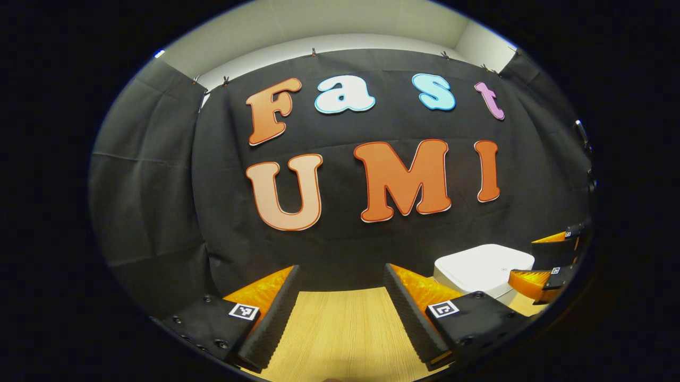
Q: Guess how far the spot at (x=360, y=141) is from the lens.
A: 21.9 inches
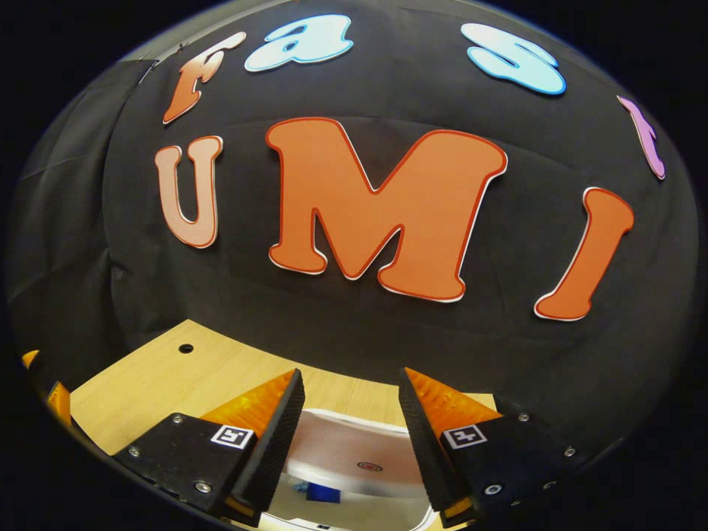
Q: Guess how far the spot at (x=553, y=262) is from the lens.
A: 10.8 inches
